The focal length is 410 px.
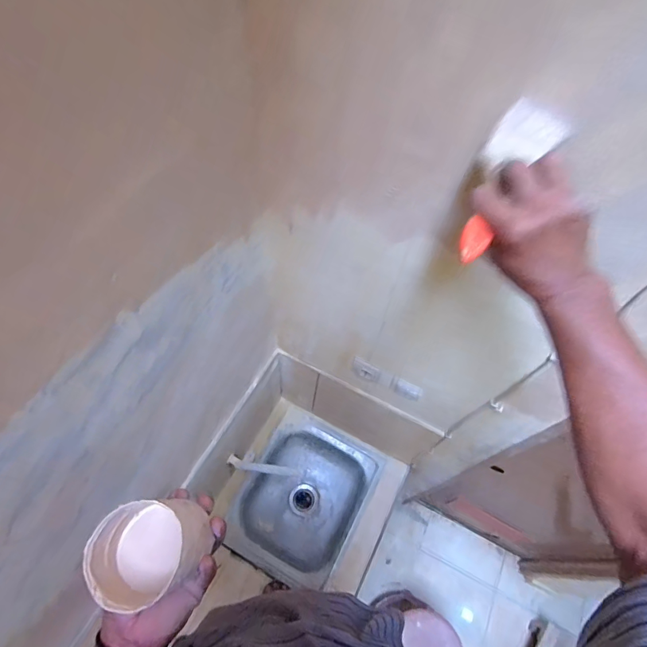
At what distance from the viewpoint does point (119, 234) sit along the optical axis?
46.5cm

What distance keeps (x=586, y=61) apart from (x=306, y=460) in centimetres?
143.7

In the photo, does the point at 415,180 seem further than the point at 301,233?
No

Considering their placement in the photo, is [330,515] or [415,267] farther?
[330,515]

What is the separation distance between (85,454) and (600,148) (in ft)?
2.49

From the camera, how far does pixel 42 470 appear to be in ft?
1.75

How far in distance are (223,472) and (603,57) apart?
126.7 centimetres

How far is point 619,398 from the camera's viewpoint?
13.14 inches

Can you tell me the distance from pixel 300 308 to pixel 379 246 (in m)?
0.33

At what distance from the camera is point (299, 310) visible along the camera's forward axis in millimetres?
988

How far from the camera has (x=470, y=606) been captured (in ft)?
6.31

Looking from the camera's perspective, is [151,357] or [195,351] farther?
[195,351]

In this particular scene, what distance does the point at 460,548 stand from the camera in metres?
2.05

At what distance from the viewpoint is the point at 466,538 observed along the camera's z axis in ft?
6.79

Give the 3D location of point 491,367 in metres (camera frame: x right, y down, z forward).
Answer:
(0.338, 0.088, 0.819)

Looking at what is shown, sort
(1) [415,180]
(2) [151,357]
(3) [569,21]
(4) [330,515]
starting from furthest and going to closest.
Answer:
(4) [330,515] > (2) [151,357] > (1) [415,180] > (3) [569,21]

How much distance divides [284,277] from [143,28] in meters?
0.56

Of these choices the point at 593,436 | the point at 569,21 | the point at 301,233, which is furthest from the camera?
the point at 301,233

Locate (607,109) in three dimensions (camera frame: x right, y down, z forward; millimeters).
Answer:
(278, -209, 400)

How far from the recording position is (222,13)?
1.490ft

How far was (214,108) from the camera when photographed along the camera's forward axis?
1.680 ft

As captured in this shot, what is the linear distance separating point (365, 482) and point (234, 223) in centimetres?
110.0

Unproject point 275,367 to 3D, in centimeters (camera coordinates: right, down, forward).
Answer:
(-15.1, 13.7, 127.5)
